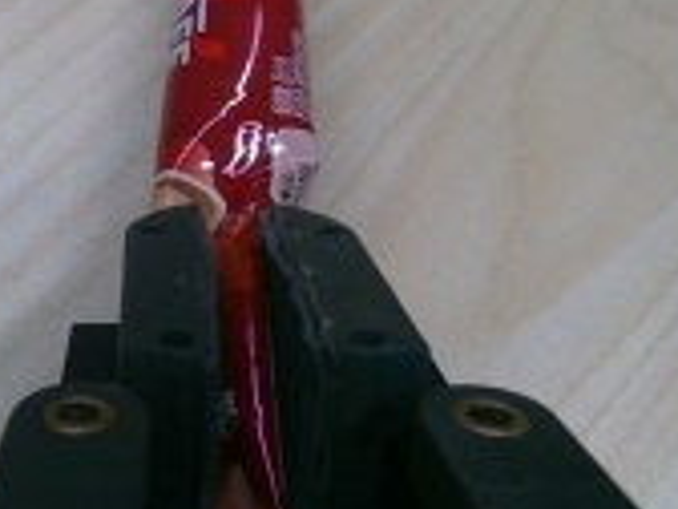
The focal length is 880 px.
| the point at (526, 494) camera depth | 6.7 cm |
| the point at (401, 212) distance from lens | 14.8 cm |
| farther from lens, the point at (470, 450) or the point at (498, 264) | the point at (498, 264) |
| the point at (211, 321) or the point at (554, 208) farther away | the point at (554, 208) |
